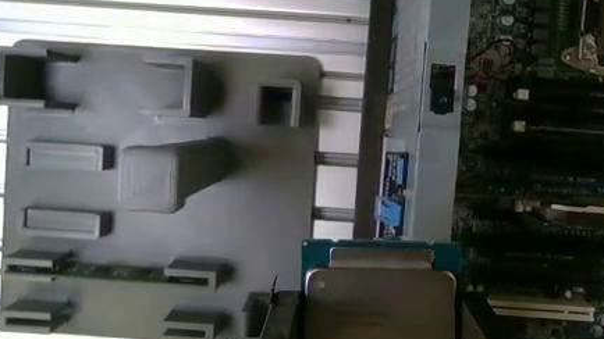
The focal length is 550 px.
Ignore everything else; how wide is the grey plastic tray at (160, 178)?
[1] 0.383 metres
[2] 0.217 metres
[2] 0.217 metres
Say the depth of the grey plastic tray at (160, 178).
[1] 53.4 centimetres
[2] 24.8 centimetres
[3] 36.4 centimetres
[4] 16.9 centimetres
[2] 24.8 centimetres
